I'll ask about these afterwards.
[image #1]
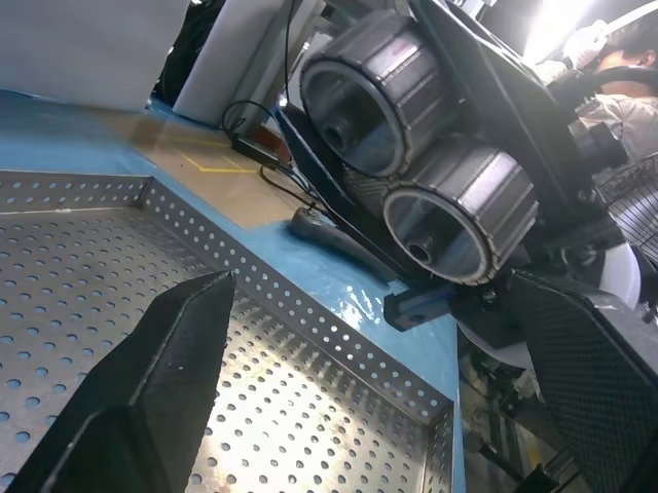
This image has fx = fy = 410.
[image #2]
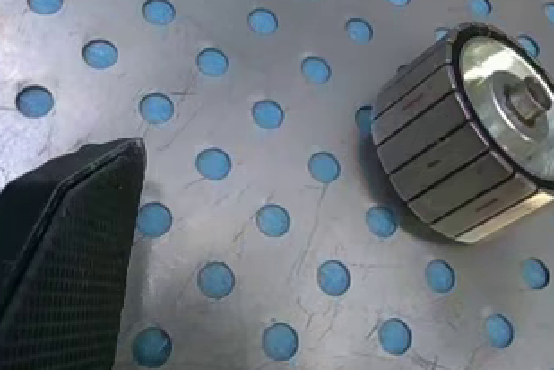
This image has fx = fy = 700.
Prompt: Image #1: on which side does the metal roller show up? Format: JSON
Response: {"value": "right"}

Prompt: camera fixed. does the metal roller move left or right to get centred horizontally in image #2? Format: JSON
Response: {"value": "left"}

